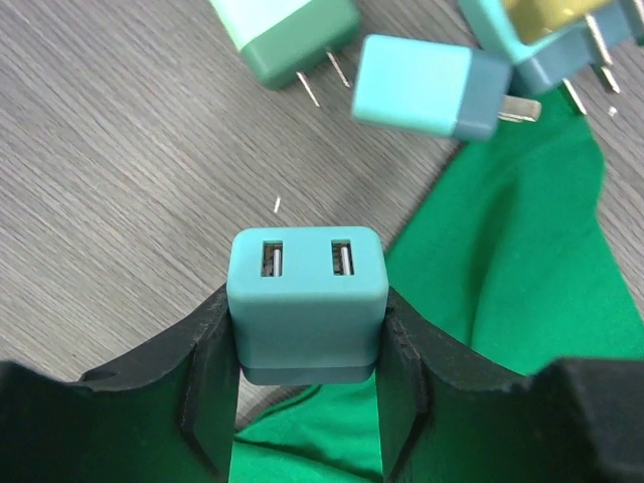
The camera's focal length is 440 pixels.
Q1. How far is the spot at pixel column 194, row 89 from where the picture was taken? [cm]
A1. 17.1 cm, roughly.

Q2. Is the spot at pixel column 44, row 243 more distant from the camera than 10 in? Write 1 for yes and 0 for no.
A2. 0

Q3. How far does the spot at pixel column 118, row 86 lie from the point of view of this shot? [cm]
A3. Close to 17.1 cm.

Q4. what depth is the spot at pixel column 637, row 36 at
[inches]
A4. About 5.1 in.

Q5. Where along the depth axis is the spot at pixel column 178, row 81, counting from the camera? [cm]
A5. It's roughly 17.0 cm from the lens.

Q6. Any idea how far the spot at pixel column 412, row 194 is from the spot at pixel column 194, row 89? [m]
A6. roughly 0.097 m

